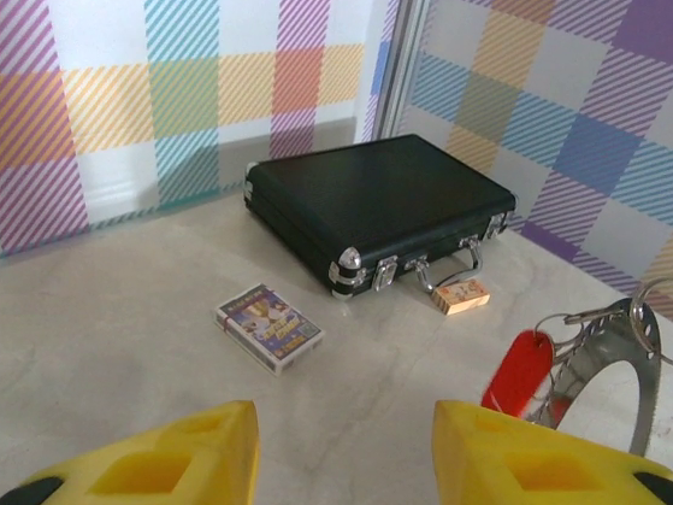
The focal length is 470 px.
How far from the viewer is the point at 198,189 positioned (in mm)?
633

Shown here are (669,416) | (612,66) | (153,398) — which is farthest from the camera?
(612,66)

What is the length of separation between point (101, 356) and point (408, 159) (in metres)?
0.44

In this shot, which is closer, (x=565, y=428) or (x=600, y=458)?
(x=600, y=458)

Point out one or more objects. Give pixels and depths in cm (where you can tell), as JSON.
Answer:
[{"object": "black case", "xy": [378, 205], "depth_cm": 53.4}, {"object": "grey keyring", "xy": [649, 380]}]

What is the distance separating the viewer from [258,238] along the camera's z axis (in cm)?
56.0

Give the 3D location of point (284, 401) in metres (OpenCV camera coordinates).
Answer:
(-0.043, 0.123, 0.390)

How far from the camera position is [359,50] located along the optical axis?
2.361ft

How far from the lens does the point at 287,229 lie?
52.8 centimetres

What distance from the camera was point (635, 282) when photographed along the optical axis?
65.5cm

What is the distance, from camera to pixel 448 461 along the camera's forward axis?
0.08 metres

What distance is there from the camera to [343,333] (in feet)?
1.52

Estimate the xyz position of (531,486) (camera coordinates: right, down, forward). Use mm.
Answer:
(30, 36, 73)

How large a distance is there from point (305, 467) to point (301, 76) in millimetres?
515

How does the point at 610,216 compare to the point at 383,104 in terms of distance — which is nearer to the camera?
the point at 610,216

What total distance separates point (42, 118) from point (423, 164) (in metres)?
0.44

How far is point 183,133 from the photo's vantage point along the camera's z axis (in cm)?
57.4

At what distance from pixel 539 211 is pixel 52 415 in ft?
2.18
